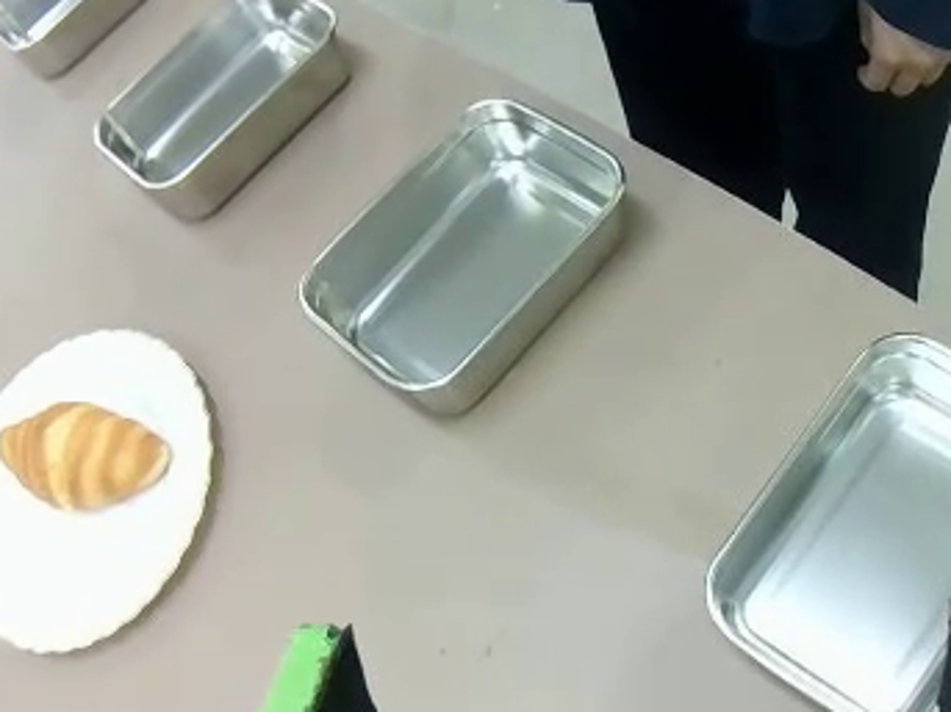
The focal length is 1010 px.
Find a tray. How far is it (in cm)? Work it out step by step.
Position in the image: (461, 264)
Edges: (366, 364), (574, 134)
Apparent size = √((574 - 366)² + (364 - 134)²) = 310 px
Actual size ≈ 19.0 cm
Depth = focal length · actual size / apparent size = 1010 · 19.0 / 310 = 61.9 cm
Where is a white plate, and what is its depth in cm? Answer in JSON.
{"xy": [54, 580], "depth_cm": 57.1}
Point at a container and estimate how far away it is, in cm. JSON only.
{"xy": [256, 54], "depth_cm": 72.2}
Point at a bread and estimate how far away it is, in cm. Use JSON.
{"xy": [79, 455], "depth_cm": 56.8}
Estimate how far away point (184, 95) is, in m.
0.707
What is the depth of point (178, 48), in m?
0.687
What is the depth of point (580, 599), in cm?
52.9
